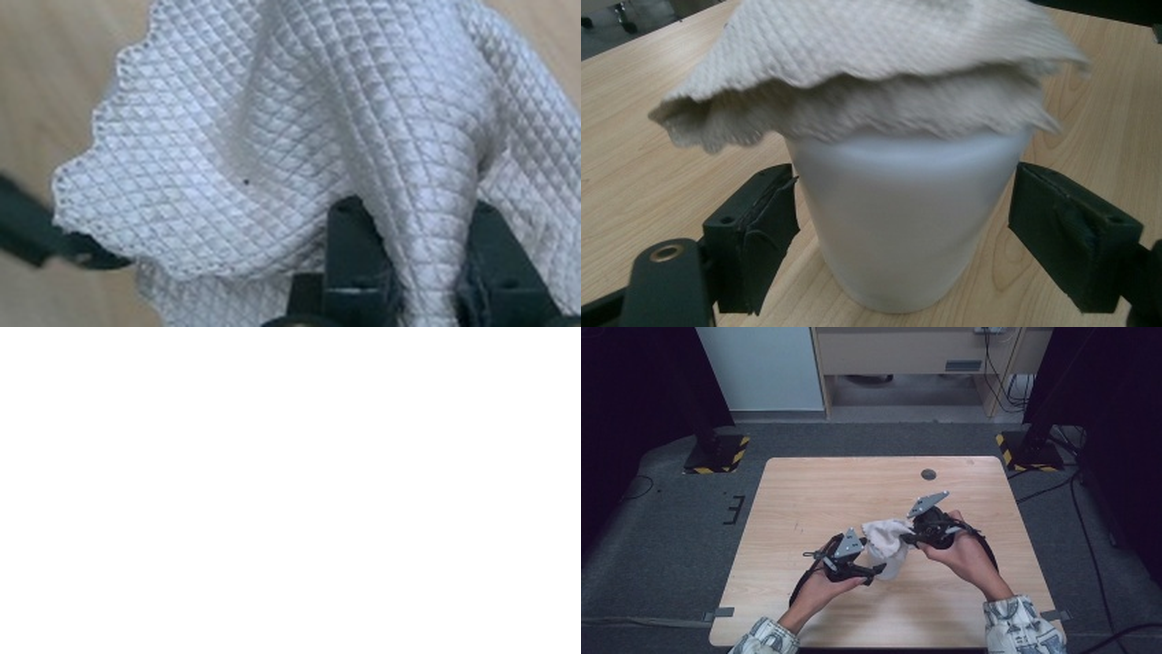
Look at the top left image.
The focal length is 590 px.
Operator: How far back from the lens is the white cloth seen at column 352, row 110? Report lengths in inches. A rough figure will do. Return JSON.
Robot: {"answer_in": 4}
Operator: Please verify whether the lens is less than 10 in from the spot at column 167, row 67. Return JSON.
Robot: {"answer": true}
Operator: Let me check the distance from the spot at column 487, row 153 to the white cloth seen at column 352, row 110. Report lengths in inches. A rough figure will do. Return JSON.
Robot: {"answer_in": 1}
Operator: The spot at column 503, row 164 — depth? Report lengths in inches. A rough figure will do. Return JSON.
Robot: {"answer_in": 4}
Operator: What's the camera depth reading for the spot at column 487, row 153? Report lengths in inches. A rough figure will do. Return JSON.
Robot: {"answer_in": 4}
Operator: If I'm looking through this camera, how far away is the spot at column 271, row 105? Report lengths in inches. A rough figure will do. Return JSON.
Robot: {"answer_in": 4}
